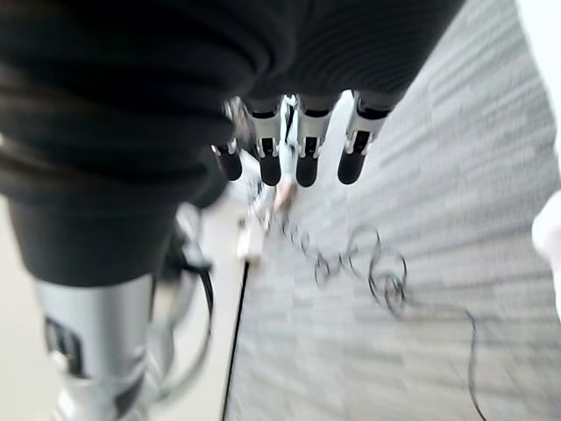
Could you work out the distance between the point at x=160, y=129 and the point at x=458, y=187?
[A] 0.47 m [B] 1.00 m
[B]

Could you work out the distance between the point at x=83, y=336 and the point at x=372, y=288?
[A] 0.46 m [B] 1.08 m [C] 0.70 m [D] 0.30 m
[B]

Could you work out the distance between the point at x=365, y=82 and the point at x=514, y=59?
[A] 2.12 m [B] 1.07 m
[B]

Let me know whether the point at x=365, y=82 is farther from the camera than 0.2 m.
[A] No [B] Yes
[A]

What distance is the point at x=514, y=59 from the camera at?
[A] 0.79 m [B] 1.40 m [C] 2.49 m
[A]

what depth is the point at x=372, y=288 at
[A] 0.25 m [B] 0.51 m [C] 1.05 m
[C]

